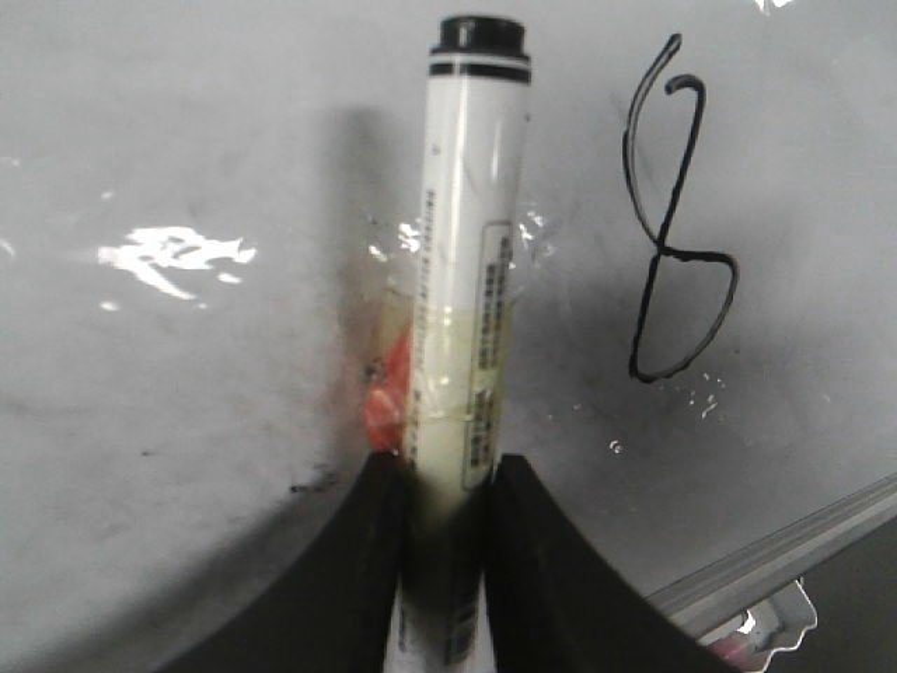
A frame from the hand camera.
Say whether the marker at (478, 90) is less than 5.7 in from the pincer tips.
Yes

